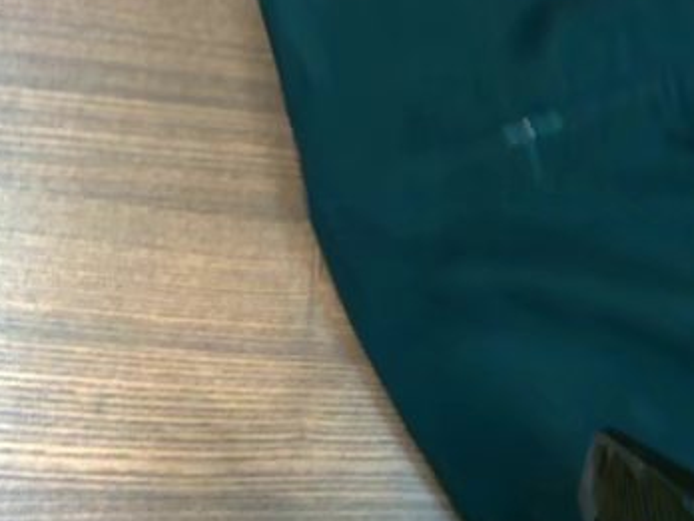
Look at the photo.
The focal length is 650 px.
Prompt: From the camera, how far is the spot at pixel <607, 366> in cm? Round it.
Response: I'd say 31 centimetres.

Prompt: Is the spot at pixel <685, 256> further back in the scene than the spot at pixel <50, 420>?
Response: yes

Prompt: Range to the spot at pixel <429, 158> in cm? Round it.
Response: Estimated at 28 centimetres.

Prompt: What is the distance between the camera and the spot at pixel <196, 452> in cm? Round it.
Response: The camera is 23 centimetres from the spot at pixel <196, 452>.

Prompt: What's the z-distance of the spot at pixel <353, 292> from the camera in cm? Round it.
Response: That's 26 centimetres.

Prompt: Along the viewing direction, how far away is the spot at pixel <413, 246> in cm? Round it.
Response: Roughly 27 centimetres from the viewpoint.

